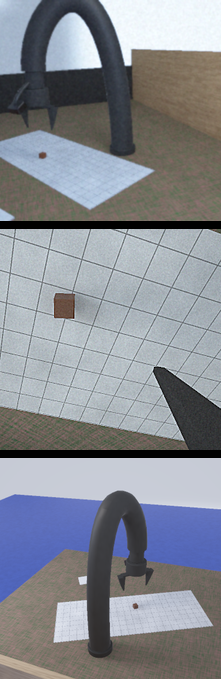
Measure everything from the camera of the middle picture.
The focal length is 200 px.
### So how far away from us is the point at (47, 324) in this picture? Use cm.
I'd say 18.8 cm.

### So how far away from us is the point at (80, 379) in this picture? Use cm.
I'd say 23.0 cm.

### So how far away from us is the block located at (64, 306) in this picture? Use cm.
I'd say 16.3 cm.

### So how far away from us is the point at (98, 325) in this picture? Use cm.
I'd say 19.7 cm.

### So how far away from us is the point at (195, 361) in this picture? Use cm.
I'd say 23.9 cm.

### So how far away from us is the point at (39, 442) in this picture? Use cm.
I'd say 28.2 cm.

